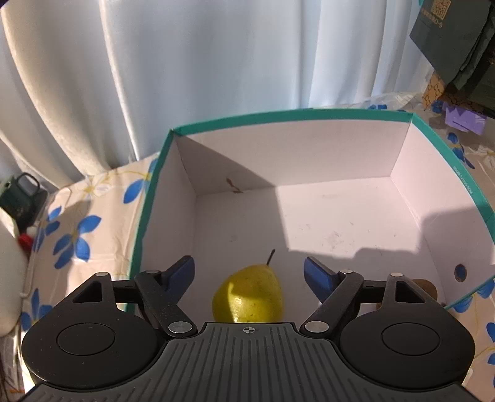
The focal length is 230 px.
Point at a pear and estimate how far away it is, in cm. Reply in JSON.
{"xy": [250, 296], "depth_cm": 15.6}
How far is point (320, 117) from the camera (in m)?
0.221
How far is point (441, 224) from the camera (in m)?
0.192
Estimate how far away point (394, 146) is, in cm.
24.7
